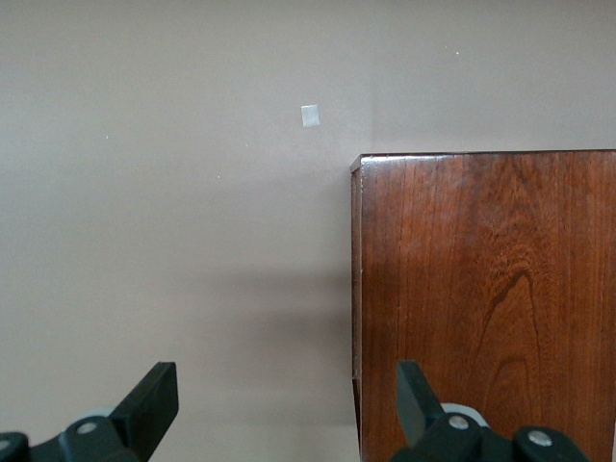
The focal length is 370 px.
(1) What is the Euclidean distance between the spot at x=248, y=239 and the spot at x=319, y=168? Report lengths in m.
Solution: around 0.152 metres
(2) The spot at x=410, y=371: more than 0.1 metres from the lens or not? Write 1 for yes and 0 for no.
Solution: 1
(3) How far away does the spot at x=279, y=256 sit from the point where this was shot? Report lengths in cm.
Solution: around 57.8 centimetres
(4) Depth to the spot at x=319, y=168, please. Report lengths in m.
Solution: around 0.559 metres
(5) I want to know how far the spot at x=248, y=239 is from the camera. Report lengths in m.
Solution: around 0.577 metres
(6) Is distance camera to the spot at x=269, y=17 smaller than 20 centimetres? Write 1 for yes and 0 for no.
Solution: 0
